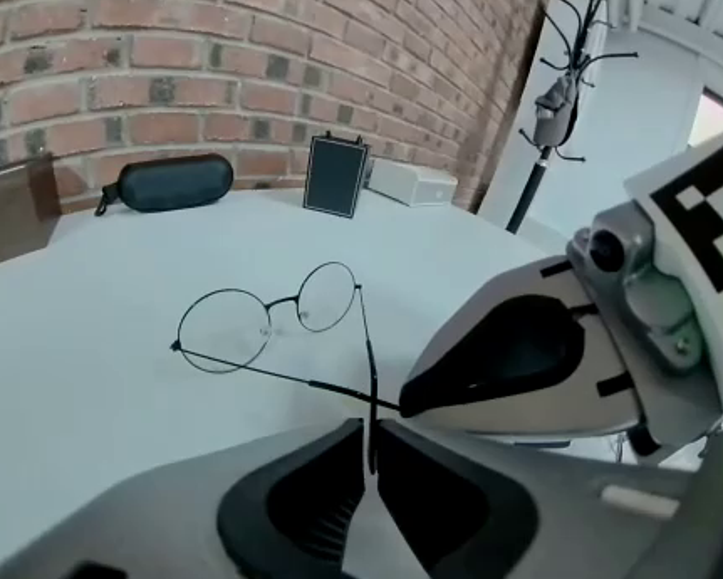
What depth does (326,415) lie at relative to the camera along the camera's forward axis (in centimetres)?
14.2

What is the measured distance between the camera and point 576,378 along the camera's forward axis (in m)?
0.079

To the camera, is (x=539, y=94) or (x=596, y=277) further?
(x=539, y=94)

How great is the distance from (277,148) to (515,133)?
1.149m

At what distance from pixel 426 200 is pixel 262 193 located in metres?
0.405

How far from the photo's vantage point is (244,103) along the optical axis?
36.3 cm

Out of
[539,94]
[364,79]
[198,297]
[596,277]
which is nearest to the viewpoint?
[596,277]

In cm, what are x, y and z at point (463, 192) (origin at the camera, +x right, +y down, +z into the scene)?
(50.1, -48.3, 115.4)

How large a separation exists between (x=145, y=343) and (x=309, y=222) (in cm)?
27.4

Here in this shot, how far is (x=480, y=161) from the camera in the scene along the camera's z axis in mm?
1108

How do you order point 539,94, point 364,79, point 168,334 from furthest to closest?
point 539,94 > point 364,79 > point 168,334

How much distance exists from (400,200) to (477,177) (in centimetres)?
83.1

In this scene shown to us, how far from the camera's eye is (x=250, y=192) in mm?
434

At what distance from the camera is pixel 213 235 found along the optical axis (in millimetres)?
279

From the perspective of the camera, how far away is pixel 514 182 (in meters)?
1.062

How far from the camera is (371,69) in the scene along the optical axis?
1.573ft

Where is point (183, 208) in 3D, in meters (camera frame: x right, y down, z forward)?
(-0.259, -0.118, 0.320)

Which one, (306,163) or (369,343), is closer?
(369,343)

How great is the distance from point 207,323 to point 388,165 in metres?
0.569

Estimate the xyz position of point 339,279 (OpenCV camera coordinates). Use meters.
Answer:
(-0.023, -0.011, 0.263)

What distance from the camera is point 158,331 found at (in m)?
0.155

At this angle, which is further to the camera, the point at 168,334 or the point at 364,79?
the point at 364,79

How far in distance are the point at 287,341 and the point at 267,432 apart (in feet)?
0.228
